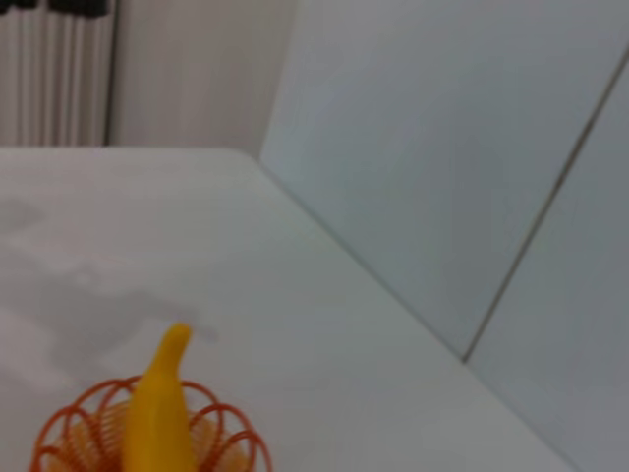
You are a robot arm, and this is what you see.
From the viewpoint of this photo, point (x=571, y=271) is 446mm away.
From the viewpoint of this photo, point (x=423, y=428) is 444mm away.
From the viewpoint of this photo, point (x=89, y=378) is 400mm away.
From the viewpoint of this photo, point (x=221, y=65) is 1005mm away.
From the viewpoint of this photo, point (x=115, y=65) is 1421mm away.
